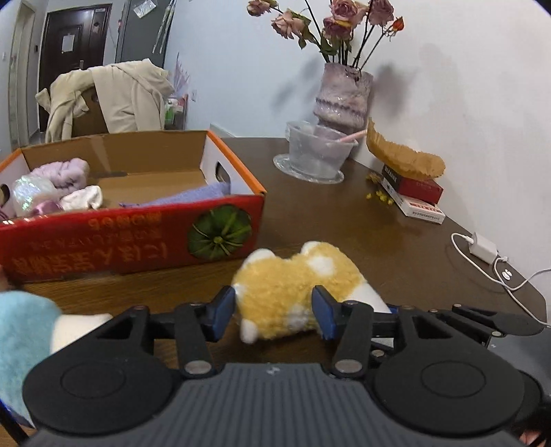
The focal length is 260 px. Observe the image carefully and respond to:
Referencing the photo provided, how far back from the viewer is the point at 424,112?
48.0cm

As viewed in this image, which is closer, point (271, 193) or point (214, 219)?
point (214, 219)

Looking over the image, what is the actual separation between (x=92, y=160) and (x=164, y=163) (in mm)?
120

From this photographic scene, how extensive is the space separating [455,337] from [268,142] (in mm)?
631

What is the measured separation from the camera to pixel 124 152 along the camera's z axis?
333 millimetres

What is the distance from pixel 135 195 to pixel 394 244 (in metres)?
0.36

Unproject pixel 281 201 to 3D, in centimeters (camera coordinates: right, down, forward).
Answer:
(1.0, -4.1, 37.3)

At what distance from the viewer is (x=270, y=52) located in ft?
2.83

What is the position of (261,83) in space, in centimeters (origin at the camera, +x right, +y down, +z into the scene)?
(-5.5, -61.1, 95.2)

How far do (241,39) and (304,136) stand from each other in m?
0.98

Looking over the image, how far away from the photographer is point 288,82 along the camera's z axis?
2.703 feet

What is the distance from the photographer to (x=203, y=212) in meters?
0.20

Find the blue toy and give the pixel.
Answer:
(24,344)

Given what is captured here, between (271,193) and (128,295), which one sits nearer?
(128,295)

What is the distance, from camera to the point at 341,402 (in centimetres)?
4.6

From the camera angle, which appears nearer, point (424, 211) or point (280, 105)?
point (424, 211)

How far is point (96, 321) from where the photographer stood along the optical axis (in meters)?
0.10

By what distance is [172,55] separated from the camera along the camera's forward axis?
1.92 meters

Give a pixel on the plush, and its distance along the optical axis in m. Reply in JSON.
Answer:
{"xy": [296, 292], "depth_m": 0.159}
